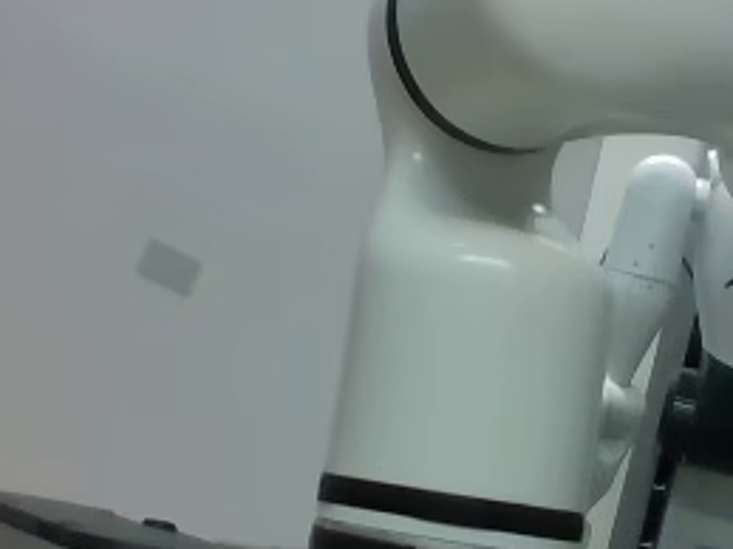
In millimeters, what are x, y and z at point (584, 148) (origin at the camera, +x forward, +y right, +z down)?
(843, 105, -61)

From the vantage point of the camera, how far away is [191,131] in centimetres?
85.7

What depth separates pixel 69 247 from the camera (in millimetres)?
865

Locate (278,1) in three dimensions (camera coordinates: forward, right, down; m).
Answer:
(0.850, -0.043, -0.133)

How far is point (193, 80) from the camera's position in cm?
85.6

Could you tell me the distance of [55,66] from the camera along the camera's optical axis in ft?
2.823

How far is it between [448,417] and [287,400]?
0.439 meters

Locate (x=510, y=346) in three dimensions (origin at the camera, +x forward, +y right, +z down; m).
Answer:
(0.429, 0.036, 0.018)

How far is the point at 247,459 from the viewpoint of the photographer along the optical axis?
0.864 m

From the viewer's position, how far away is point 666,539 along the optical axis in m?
2.523

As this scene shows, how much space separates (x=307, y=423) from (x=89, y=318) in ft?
0.402

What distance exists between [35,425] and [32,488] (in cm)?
3.2

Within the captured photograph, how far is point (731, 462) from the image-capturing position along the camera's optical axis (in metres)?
2.447

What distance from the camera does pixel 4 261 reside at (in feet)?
2.846

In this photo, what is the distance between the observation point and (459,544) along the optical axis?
1.383 ft
